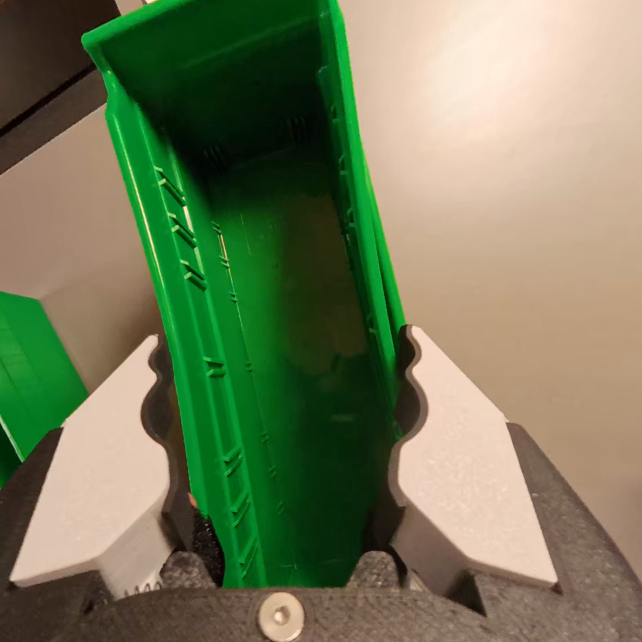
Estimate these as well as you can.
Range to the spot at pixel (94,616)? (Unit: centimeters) ~4.2 cm
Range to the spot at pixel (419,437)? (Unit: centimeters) ~8.3 cm
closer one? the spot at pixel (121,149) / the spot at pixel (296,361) The spot at pixel (121,149)
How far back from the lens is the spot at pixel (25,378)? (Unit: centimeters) ~26.0 cm
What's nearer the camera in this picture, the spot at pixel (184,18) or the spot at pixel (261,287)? The spot at pixel (184,18)
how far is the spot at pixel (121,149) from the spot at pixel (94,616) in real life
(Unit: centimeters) ~16.5 cm
